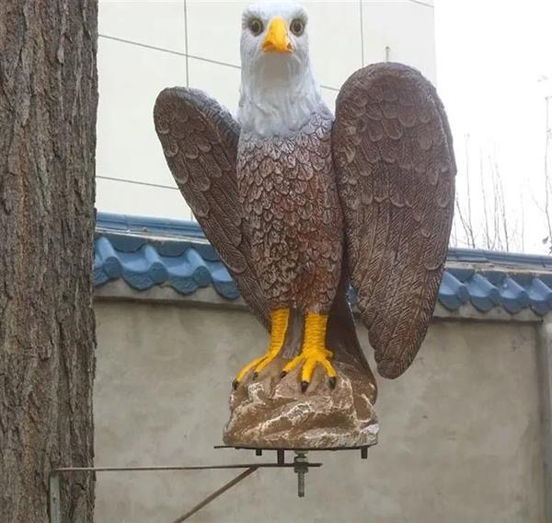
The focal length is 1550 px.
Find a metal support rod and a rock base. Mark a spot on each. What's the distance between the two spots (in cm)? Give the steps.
Metal support rod: at (90, 470), depth ≈ 206.0 cm
Rock base: at (303, 412), depth ≈ 224.4 cm
Offset across the image ≈ 29.2 cm
Depth offset = 224.4 − 206.0 = 18.4 cm
Total distance = √(offset across the image² + depth offset²) = √(29.2² + 18.4²) = 34.5 cm
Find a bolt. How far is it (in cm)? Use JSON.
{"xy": [301, 470], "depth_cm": 223.8}
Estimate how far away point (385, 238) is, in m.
2.327
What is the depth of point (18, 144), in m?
2.094
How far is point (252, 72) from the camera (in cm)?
233.8
